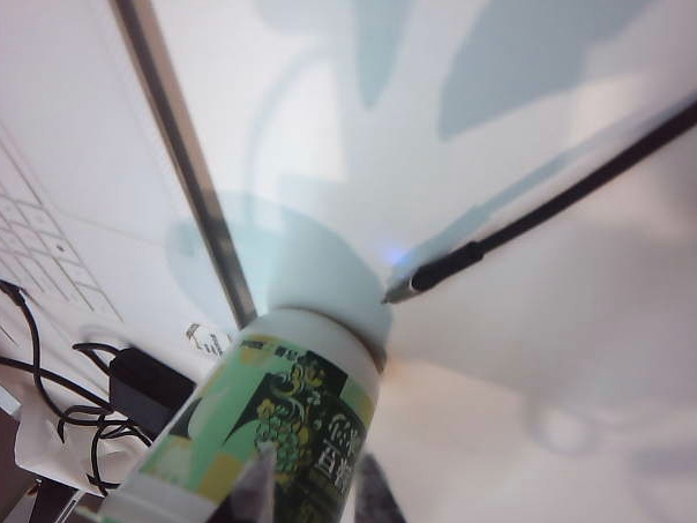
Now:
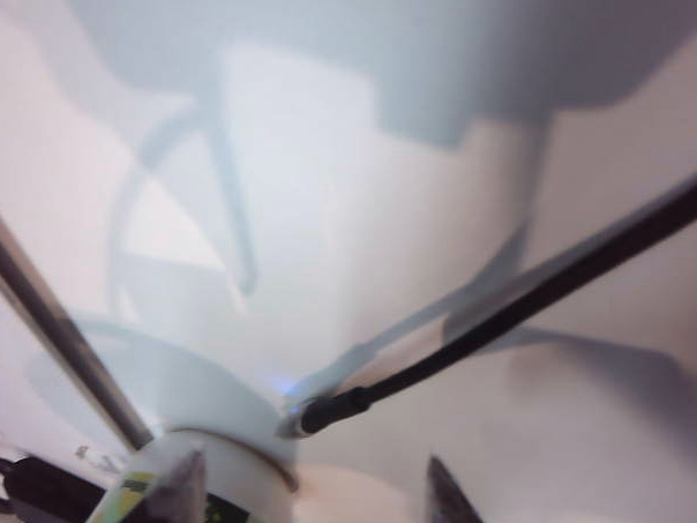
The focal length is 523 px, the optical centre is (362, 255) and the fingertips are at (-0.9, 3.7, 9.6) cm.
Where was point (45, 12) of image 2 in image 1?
out of view
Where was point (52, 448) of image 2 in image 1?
[163, 330]
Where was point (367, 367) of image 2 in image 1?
[477, 231]
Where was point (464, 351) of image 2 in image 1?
[590, 187]
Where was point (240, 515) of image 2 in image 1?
[341, 375]
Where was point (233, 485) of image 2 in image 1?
[334, 351]
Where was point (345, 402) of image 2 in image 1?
[459, 255]
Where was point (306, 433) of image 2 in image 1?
[417, 291]
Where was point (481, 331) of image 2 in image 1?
[608, 168]
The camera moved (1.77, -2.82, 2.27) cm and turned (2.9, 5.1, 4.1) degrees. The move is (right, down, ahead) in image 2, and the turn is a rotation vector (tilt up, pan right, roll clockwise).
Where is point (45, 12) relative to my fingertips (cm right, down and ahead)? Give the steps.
Same point in image 1: out of view, so can't triangulate
Estimated depth ~ 8.0 cm
Right of the camera = (x - centre x) * depth / focal length = (45 - 362) * 8.0 / 523 = -4.8 cm
Down from the camera = (y - centre y) * depth / focal length = (12 - 255) * 8.0 / 523 = -3.7 cm
From the fingertips = (right, down, depth) - fingertips = (-4.8, -3.7, 8.0) - (-0.9, 3.7, 9.6) = (-3.9, -7.4, -1.6) cm
Between the fingers? no
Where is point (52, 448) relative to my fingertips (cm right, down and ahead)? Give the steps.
Same point in image 1: (163, 330)
Lens distortion: small
With the camera's turn undone = (163, 330) rotated by (-2.9, -5.1, -4.1) degrees = (113, 377)
Shift in y = 377 - 448 = -71 px
Pixels from centre = 377 - 255 = 122 px
Depth = (focal length * move down - pixels from centre * move ahead) / shift = (523 * (-2.82) - 122 * 2.27) / (-71) = (-1474.86 - 276.94) / (-71) = -1751.8 / (-71) = 24.7 cm
Right of the camera = (x - centre x) * depth / focal length = (52 - 362) * 24.7 / 523 = -14.6 cm
Down from the camera = (y - centre y) * depth / focal length = (448 - 255) * 24.7 / 523 = 9.1 cm
From the fingertips = (right, down, depth) - fingertips = (-14.6, 9.1, 24.7) - (-0.9, 3.7, 9.6) = (-13.7, 5.4, 15.1) cm
Between the fingers? no
